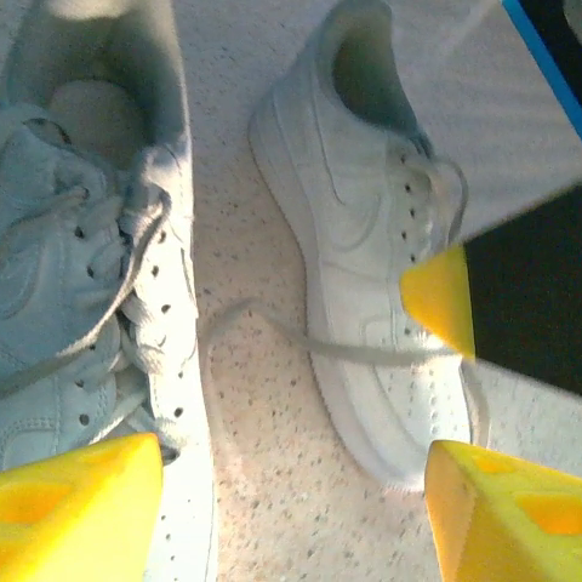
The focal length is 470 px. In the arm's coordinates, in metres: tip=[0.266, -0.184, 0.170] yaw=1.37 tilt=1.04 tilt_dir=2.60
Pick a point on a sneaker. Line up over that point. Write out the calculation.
Sneaker: at (73, 315)
Going straight down, the gripper lands at: (166, 492)
Gap right in the image ≈ -0.044 m
Gap up in the image ≈ 0.053 m
Image right, in the arm's axes = (cos(yaw), sin(yaw)) = (cos(1.37), sin(1.37)) = (0.199, 0.980)
Image up, in the arm's axes = (-sin(yaw), cos(yaw)) = (-0.980, 0.199)
Move = gap right * image right + gap up * image up = -0.044 * (0.199, 0.980) + 0.053 * (-0.980, 0.199) = (-0.061, -0.033) m
New position = tip + move = (0.266, -0.184) + (-0.061, -0.033) = (0.205, -0.217) m
Distance to move = sqrt((-0.061)^2 + (-0.033)^2) = 0.069 m
Lined up before the move (within 0.02 m)? 0.069 >= 0.02, so no
